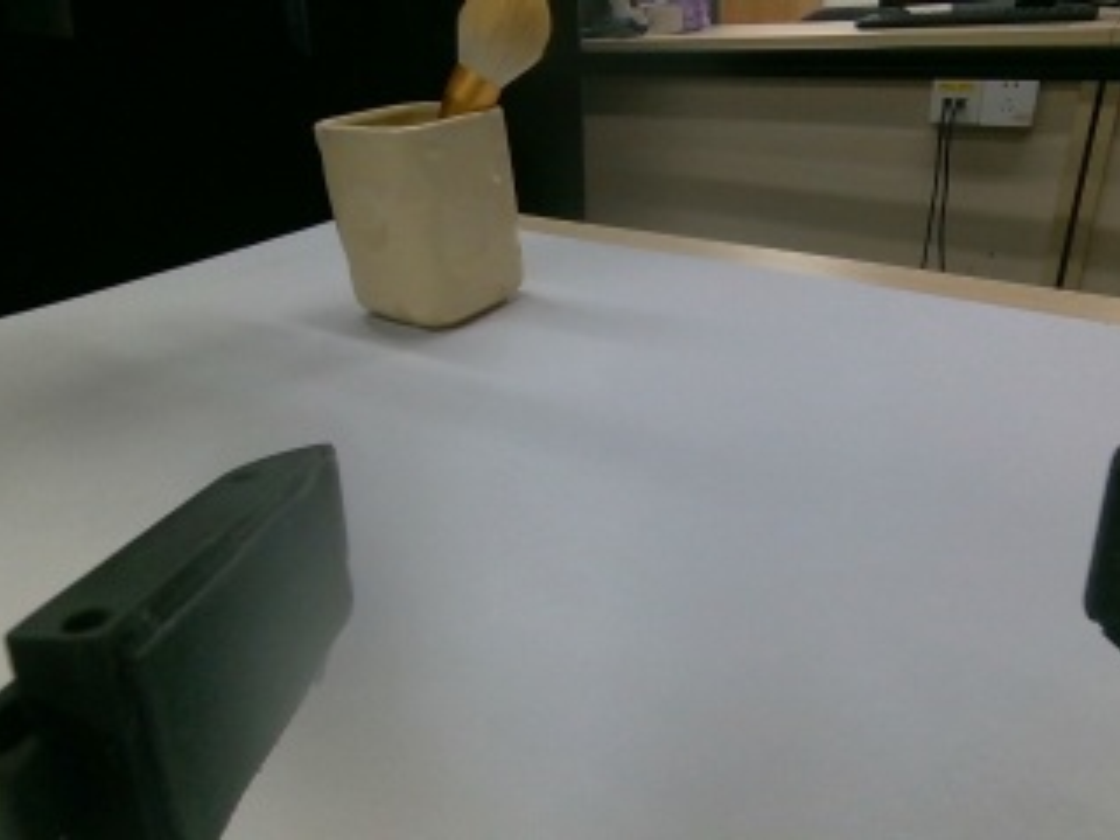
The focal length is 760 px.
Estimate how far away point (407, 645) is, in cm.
21.6
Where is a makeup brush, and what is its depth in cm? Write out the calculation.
Location: (509, 54)
Opposite edges: (459, 50), (535, 66)
Apparent size = sqrt((535 - 459)**2 + (66 - 50)**2) = 78 px
Real size ~ 3.9 cm
Distance = focal length * real size / apparent size = 760 * 3.9 / 78 = 38.0 cm
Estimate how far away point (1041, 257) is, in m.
1.360
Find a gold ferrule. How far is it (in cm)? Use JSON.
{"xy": [470, 96], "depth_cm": 39.9}
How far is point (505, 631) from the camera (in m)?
0.220
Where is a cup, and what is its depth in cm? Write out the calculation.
Location: (418, 169)
Opposite edges: (341, 231), (513, 198)
Apparent size = sqrt((513 - 341)**2 + (231 - 198)**2) = 175 px
Real size ~ 9.5 cm
Distance = focal length * real size / apparent size = 760 * 9.5 / 175 = 41.3 cm
